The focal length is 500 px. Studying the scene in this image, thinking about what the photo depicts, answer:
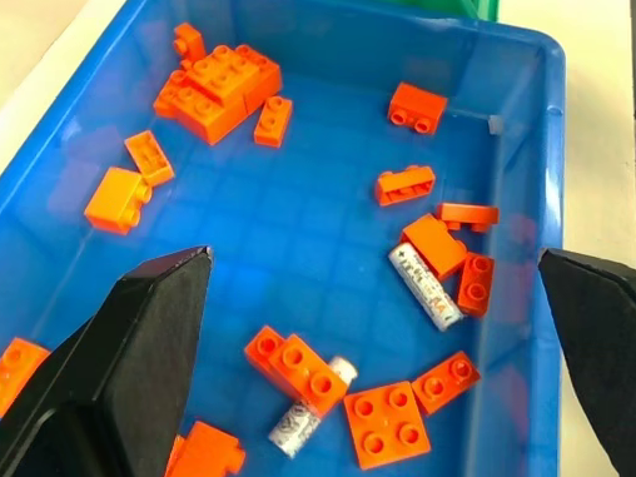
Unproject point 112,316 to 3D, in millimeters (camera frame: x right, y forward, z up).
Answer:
(-29, 71, -11)

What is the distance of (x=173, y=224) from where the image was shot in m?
0.261

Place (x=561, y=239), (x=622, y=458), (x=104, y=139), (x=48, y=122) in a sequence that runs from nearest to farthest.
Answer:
(x=622, y=458) → (x=561, y=239) → (x=48, y=122) → (x=104, y=139)

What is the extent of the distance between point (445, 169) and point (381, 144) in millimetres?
39

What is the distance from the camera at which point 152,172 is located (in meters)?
0.264

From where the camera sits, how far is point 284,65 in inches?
12.07

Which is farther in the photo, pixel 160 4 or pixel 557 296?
pixel 160 4

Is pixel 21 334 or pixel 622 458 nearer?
pixel 622 458

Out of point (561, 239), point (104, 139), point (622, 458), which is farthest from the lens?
point (104, 139)

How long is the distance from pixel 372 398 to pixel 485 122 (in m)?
0.181

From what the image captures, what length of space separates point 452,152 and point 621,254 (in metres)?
0.107

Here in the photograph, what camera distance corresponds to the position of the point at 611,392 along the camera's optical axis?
0.245 feet

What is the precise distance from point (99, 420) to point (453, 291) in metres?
0.206

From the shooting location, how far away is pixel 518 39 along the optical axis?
0.259m

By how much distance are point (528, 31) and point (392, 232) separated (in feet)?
0.429

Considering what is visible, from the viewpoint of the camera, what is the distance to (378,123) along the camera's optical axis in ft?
0.966

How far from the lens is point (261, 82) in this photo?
0.925 feet

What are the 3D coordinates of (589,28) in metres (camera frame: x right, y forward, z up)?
(0.198, 0.350, 0.154)

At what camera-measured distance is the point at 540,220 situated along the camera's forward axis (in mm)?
205

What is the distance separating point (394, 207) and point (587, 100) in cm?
15.8

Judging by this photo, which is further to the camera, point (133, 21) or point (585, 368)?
point (133, 21)

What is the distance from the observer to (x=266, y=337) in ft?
0.704

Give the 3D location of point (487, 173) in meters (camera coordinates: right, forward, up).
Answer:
(0.097, 0.279, 0.037)
